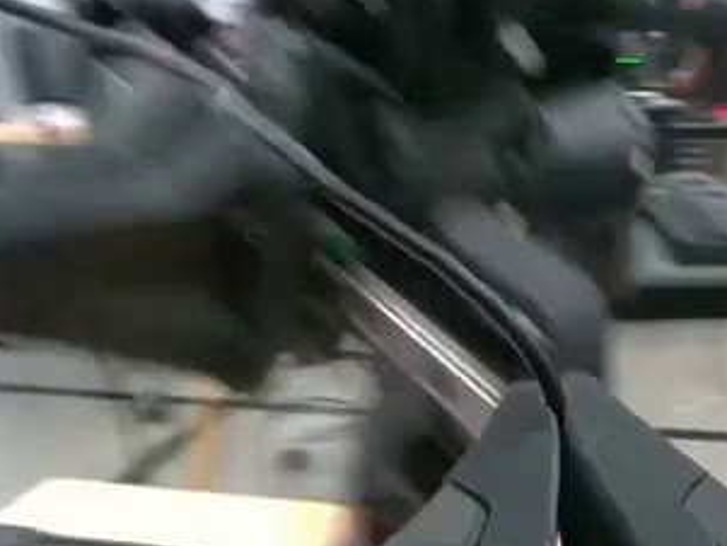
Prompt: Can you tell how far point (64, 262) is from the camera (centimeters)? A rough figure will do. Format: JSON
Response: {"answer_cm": 15}

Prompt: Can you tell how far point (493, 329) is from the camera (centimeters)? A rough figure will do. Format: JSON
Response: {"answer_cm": 14}

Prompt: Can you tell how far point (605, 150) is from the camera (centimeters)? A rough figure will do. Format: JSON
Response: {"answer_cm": 22}

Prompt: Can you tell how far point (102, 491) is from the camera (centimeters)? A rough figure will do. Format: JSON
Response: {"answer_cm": 78}

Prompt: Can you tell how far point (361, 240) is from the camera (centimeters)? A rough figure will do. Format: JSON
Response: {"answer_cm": 16}

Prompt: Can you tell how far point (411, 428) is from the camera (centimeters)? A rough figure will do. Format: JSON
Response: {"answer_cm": 16}

